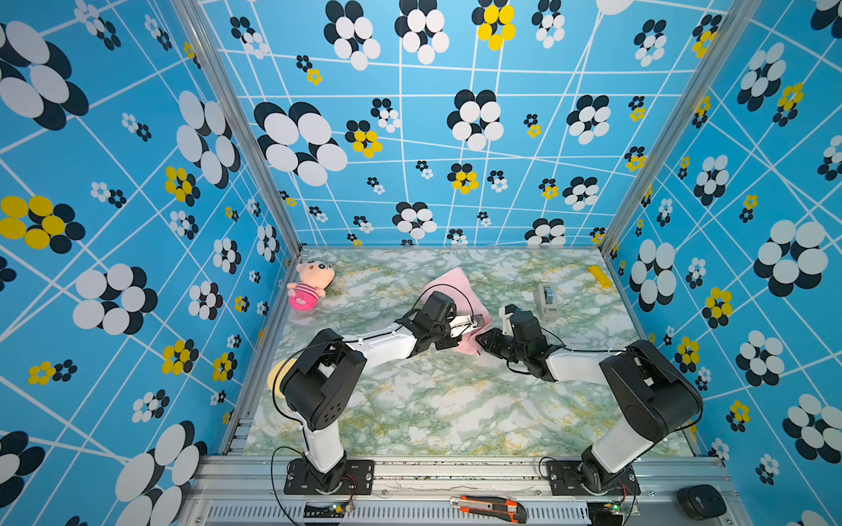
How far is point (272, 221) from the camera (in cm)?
110.7
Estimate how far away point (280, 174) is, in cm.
102.7
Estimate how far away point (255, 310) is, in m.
1.03
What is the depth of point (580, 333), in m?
1.00
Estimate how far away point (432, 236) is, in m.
1.24
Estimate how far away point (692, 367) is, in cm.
85.5
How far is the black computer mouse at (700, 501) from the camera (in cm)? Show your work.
Opposite edges: (679, 506), (721, 496)
Physical size ~ 9.6 cm
Apparent size = sqrt((721 - 679)**2 + (506 - 496)**2) = 43 px
Focal length ~ 320 px
Distance = focal length * physical size / apparent size = 320 * 9.6 / 43 = 71.4 cm
